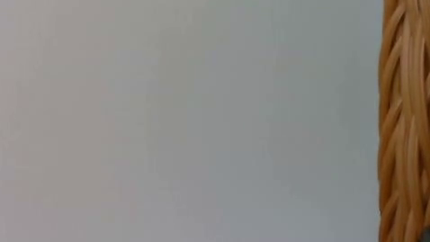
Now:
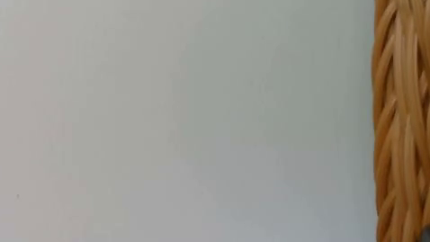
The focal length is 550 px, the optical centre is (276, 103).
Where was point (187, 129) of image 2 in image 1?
[151, 83]
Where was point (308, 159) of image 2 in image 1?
[276, 109]
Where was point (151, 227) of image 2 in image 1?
[119, 179]
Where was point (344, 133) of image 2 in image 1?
[313, 83]
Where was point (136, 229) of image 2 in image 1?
[103, 182]
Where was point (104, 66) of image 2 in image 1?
[61, 20]
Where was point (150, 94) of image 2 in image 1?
[110, 47]
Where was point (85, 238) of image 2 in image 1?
[52, 192]
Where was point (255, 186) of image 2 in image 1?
[224, 137]
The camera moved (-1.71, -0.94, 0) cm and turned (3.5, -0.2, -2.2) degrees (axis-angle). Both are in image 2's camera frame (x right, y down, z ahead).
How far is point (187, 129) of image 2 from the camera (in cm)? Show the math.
In image 1: (151, 83)
Lens distortion: small
Corrected for the turn = (151, 83) rotated by (-3.5, 0.2, 2.2) degrees = (153, 112)
Disparity in x = 153 - 187 = -34 px
Pixels from centre = 153 - 276 = -123 px
Depth = (focal length · move right - pixels from centre · move ahead) / disparity = (550 · (-1.71) - (-123) · 0) / (-34) = (-940.5 - 0) / (-34) = -940.5 / (-34) = 27.7 cm
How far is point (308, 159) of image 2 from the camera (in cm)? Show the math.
In image 1: (276, 109)
Lens distortion: small
Corrected for the turn = (276, 109) rotated by (-3.5, 0.2, 2.2) degrees = (277, 143)
Disparity in x = 277 - 308 = -31 px
Pixels from centre = 277 - 276 = 1 px
Depth = (focal length · move right - pixels from centre · move ahead) / disparity = (550 · (-1.71) - 1 · 0) / (-31) = (-940.5 - 0) / (-31) = -940.5 / (-31) = 30.3 cm
